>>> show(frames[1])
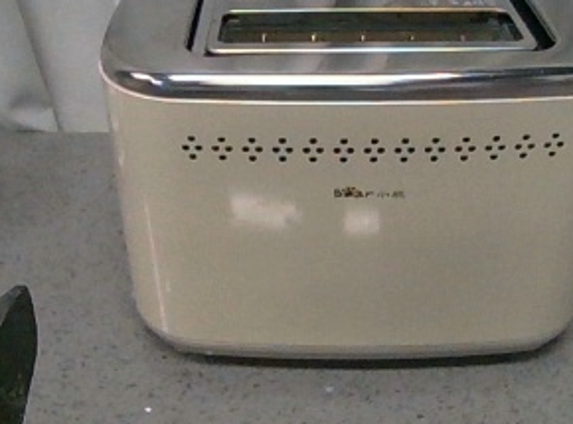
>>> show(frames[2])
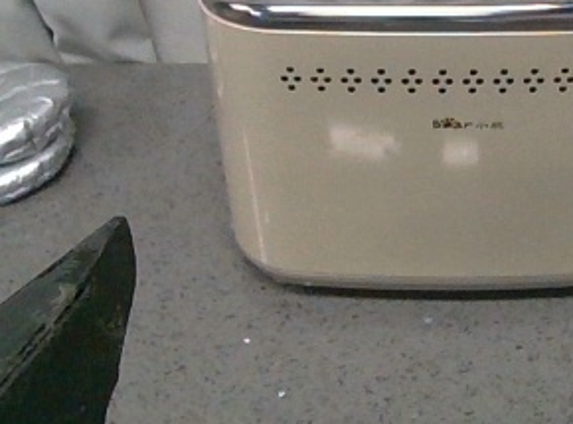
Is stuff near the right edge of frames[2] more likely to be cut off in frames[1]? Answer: no
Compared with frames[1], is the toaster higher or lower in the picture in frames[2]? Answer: higher
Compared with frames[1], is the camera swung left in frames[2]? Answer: yes
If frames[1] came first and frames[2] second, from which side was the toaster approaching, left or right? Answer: left
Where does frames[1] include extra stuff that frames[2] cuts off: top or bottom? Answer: top
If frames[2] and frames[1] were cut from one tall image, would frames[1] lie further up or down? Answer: up
